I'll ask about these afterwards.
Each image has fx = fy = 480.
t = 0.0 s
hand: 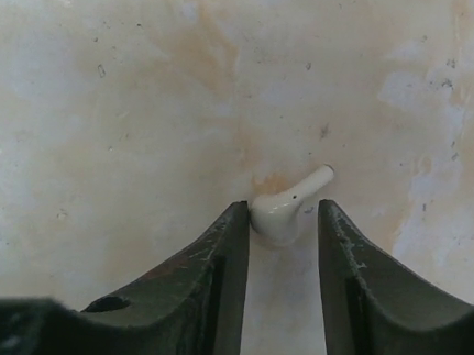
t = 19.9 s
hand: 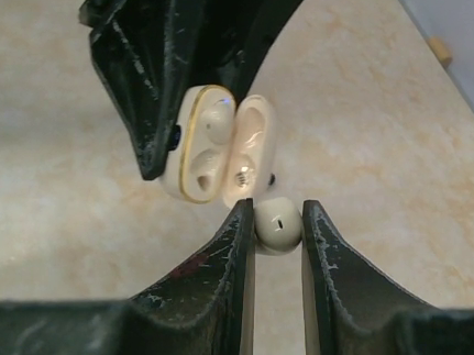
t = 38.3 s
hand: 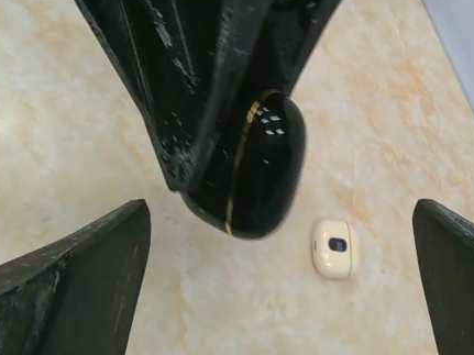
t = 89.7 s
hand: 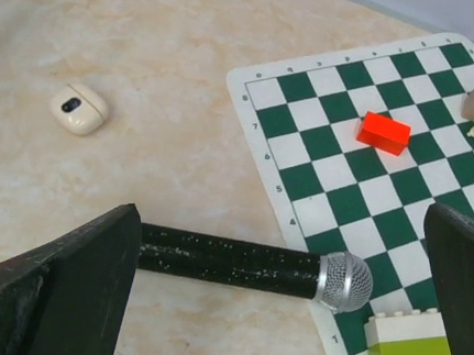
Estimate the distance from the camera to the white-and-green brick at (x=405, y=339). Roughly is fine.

39 centimeters

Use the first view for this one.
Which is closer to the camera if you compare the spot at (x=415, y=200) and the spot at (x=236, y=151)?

the spot at (x=236, y=151)

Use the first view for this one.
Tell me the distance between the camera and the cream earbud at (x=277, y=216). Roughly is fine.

15 centimeters

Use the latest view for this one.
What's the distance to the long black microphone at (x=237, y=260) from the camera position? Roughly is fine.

41 centimeters

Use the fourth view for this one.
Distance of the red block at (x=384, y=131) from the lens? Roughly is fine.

48 centimeters

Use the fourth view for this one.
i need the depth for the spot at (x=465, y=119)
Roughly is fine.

53 centimeters

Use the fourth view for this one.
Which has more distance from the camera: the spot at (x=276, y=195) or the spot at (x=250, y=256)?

the spot at (x=276, y=195)

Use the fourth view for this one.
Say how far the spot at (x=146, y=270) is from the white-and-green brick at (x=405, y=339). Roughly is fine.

23 centimeters

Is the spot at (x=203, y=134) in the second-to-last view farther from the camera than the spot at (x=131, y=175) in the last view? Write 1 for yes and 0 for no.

0

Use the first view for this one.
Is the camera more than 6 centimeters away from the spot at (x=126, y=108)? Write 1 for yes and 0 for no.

1

